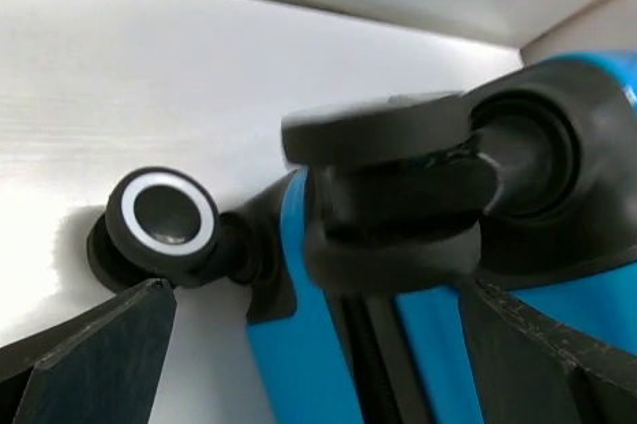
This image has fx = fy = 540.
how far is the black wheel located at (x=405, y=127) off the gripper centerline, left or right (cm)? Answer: Right 2.4 centimetres
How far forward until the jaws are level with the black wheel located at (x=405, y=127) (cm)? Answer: About 2.4 centimetres
